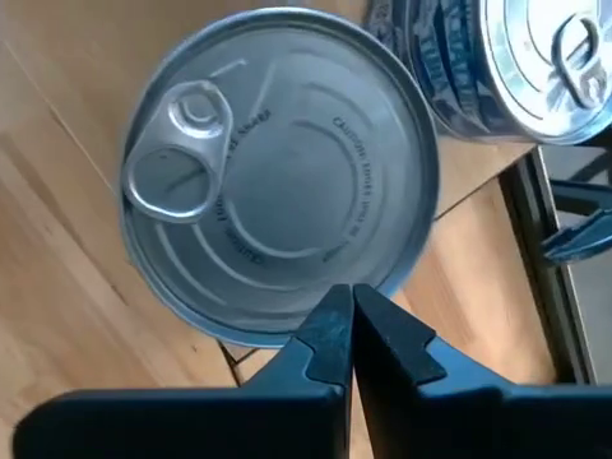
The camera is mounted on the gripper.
Operator: Does point (565, 339) appear closer to the camera than point (222, 268) in this picture? Answer yes or no.
Robot: No
Operator: Is point (154, 321) out past 43 cm from the camera? Answer yes or no.
Robot: No
Operator: How much farther into the scene does point (268, 233) lie than point (380, 390)? Report lengths in cm.
Robot: 4.5 cm
Operator: distance point (247, 219) and point (268, 233)
Report lengths in cm.
Robot: 0.7 cm
Operator: Depth estimate for point (247, 219), please. Report lengths in cm.
Robot: 12.0 cm
Operator: What distance is point (562, 78) from the camera at? Report lengths in cm.
Robot: 13.2 cm
